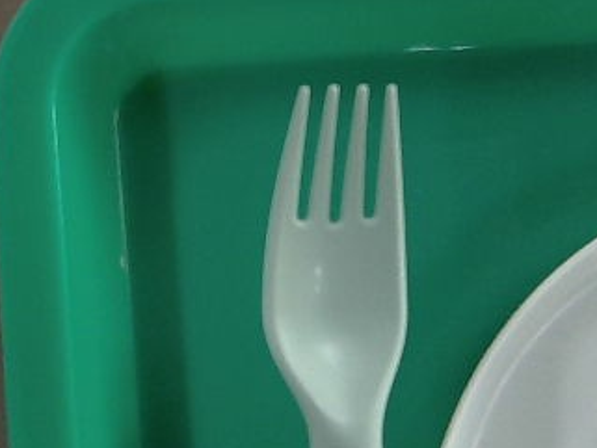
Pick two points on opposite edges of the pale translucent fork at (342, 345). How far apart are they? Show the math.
True span: about 2.9 cm
Edge pixels: (270, 345), (402, 345)
Span in pixels = 402 - 270 = 132 px
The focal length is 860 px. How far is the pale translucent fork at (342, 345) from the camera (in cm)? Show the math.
Distance from the camera = focal length * true span / span in pixels = 860 * 2.9 / 132 = 18.9 cm
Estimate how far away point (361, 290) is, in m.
0.194
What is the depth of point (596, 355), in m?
0.212
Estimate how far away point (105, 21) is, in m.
0.189
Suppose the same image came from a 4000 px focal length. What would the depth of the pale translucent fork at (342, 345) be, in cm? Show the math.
Distance from the camera = focal length * true span / span in pixels = 4000 * 2.9 / 132 = 87.9 cm
